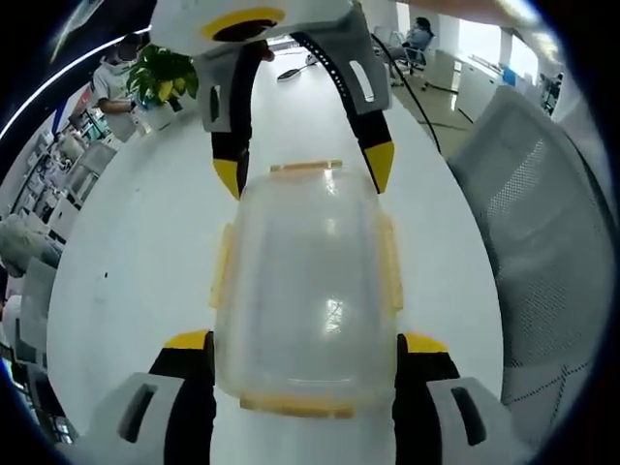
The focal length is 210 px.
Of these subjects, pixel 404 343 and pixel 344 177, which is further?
pixel 344 177

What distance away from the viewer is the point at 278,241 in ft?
0.580

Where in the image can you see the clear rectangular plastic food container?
(309, 291)

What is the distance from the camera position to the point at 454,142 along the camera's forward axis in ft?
4.548

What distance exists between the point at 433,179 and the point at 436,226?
0.257 ft

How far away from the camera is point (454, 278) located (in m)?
0.166

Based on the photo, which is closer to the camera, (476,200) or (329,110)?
(476,200)

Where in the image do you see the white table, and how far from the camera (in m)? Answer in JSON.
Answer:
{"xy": [136, 252], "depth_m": 0.249}

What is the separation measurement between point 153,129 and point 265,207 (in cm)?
77.1

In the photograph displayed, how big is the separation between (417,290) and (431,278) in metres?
0.021

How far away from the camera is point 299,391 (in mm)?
108

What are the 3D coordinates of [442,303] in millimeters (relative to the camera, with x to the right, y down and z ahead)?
(128, 61, 157)

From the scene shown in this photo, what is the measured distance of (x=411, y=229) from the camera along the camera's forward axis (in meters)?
0.202

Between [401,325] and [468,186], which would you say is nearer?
[401,325]

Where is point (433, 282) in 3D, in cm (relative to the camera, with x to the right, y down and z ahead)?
(12.2, 4.2, 16.9)

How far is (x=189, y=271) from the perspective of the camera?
215mm

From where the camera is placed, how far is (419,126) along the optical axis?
0.984 feet

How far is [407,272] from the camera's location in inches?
7.06

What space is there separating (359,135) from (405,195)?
5.51 inches
